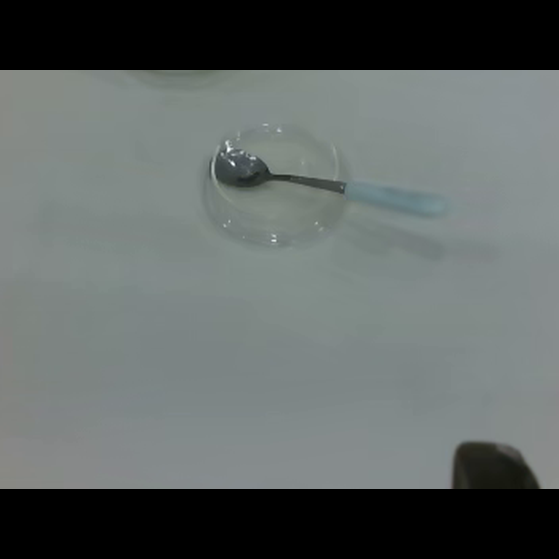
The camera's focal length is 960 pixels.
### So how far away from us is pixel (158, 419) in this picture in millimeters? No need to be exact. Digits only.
496

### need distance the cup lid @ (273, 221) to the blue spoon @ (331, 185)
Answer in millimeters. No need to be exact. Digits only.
42

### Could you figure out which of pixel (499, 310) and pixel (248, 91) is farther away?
pixel (248, 91)

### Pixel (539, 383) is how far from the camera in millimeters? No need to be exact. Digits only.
502

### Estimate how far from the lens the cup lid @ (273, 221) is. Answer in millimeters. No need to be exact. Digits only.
555

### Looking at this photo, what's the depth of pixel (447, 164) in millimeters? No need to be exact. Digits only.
572

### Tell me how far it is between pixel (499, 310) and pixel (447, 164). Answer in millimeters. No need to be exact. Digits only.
100

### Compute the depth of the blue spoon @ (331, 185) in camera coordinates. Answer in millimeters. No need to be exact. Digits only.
566

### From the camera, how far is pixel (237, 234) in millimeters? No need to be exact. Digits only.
551

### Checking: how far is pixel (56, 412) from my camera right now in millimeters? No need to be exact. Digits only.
499

